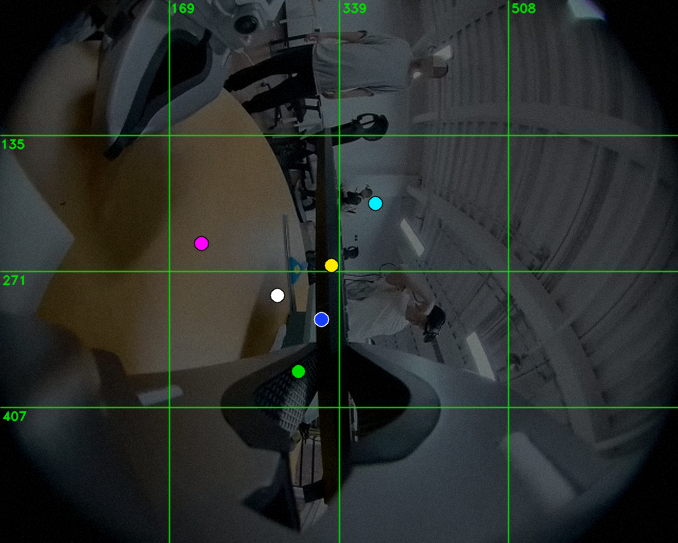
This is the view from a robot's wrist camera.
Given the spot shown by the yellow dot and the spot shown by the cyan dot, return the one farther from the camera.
The spot shown by the cyan dot.
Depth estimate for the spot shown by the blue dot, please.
9.5 cm.
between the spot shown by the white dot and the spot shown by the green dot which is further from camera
The spot shown by the white dot.
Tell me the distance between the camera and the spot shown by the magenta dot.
16.9 cm.
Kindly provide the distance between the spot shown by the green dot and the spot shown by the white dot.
37.6 cm.
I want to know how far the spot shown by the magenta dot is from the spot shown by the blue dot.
19.3 cm.
